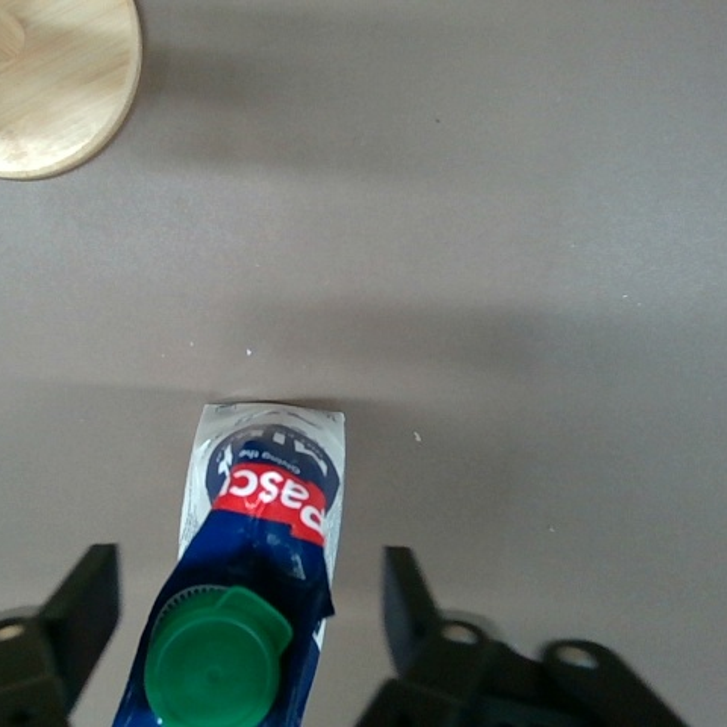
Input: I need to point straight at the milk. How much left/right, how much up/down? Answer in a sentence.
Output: That's 4 mm right and 21 mm up.
